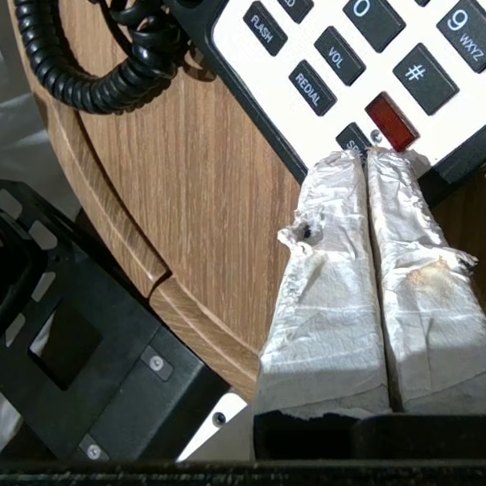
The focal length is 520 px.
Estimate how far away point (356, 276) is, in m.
0.091
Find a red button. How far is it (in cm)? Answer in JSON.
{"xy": [392, 122], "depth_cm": 13.2}
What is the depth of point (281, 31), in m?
0.143
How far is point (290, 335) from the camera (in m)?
0.084
